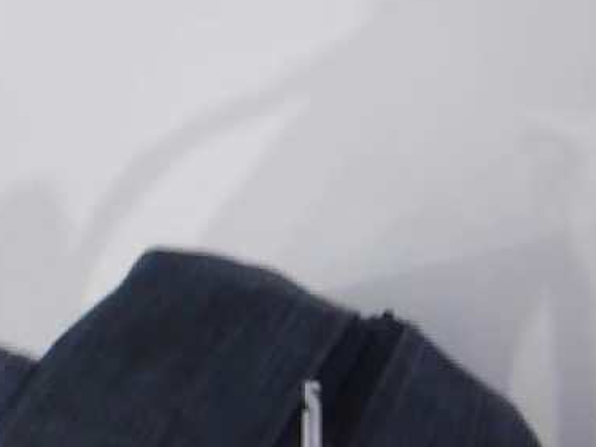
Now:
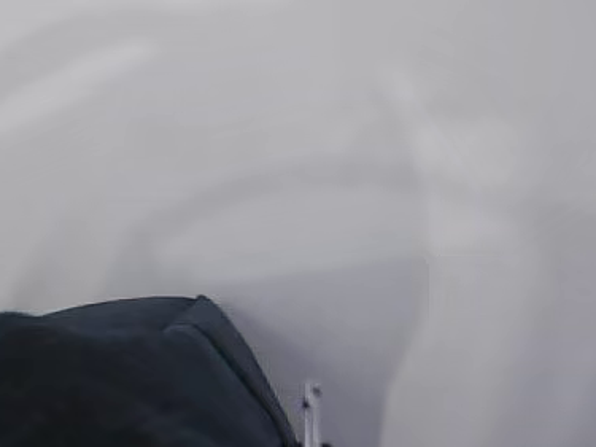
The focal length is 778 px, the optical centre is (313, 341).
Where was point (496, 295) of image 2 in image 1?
out of view
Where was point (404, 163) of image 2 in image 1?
[574, 198]
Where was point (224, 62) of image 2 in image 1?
[408, 115]
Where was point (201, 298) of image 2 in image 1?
[391, 320]
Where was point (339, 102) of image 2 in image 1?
[512, 146]
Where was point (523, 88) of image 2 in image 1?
out of view
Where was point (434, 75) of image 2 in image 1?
out of view
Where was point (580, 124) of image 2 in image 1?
out of view
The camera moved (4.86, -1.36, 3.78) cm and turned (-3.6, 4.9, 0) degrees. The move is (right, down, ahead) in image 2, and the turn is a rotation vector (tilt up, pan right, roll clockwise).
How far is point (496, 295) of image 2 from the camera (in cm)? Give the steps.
Match in image 1: out of view, so can't triangulate
Depth by eye ≈ 30.2 cm
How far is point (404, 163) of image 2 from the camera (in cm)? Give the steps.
Match in image 1: (574, 198)
Lens distortion: small
Without the rotation = (574, 198) rotated by (3.6, -4.9, 0) degrees = (505, 151)
Shift in x = 505 - 404 = 101 px
Pixels from centre = 505 - 313 = 192 px
Depth = (focal length * move right - pixels from centre * move ahead) / shift = (778 * 4.86 - 192 * 3.78) / 101 = (3781.08 - 725.76) / 101 = 3055.32 / 101 = 30.3 cm
